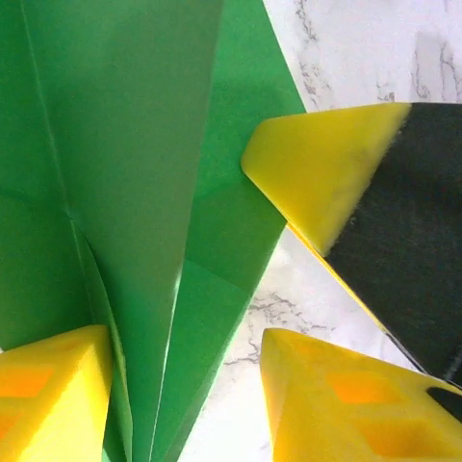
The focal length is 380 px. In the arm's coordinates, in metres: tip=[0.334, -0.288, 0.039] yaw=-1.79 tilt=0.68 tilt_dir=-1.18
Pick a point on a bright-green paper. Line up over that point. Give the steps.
Bright-green paper: at (46, 139)
Spot straight below the gripper: (184, 344)
Offset right in the image ≈ -0.028 m
Offset up in the image ≈ 0.051 m
Image right, in the arm's axes = (cos(yaw), sin(yaw)) = (cos(-1.79), sin(-1.79)) = (-0.217, -0.976)
Image up, in the arm's axes = (-sin(yaw), cos(yaw)) = (0.976, -0.217)
Move = offset right × image right + offset up × image up = -0.028 × (-0.217, -0.976) + 0.051 × (0.976, -0.217) = (0.056, 0.016) m
Goal = tip + move = (0.334, -0.288) + (0.056, 0.016) = (0.390, -0.272) m
Length of the move = √(0.056² + 0.016²) = 0.058 m
Already lined up (within 0.02 m)? 0.058 ≥ 0.02, so no
